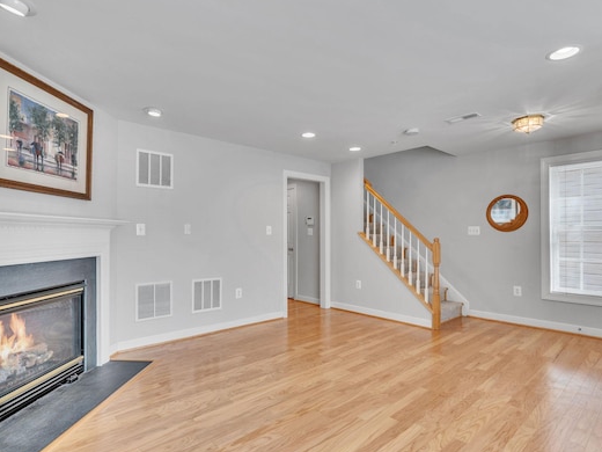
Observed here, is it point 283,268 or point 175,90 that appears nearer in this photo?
point 175,90

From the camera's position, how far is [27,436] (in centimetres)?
202

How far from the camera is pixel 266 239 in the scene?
4825 millimetres

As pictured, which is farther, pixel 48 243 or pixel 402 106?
pixel 402 106

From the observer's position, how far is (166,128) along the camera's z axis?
3798 mm

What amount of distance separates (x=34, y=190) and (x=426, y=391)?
129 inches

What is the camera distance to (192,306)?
4062 mm

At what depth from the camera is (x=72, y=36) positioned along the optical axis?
204 cm

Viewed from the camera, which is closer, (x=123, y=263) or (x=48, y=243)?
(x=48, y=243)

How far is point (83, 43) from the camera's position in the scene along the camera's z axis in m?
2.11

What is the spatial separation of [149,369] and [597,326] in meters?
4.98

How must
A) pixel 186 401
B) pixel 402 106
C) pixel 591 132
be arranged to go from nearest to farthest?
1. pixel 186 401
2. pixel 402 106
3. pixel 591 132

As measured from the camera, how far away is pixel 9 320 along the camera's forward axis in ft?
7.71

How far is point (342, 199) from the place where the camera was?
5.67 meters

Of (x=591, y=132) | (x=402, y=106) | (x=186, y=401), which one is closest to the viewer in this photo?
(x=186, y=401)

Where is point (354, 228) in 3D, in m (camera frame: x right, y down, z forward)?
(0.84, 0.05, 5.50)

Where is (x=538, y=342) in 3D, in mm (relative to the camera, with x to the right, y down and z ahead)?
(2705, 1326, 4007)

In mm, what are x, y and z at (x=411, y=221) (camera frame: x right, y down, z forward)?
(1866, -66, 5939)

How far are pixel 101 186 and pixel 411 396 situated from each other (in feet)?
10.7

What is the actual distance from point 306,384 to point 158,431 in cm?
115

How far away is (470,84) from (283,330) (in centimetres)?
329

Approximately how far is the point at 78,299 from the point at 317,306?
12.2 feet

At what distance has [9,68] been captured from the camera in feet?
7.36
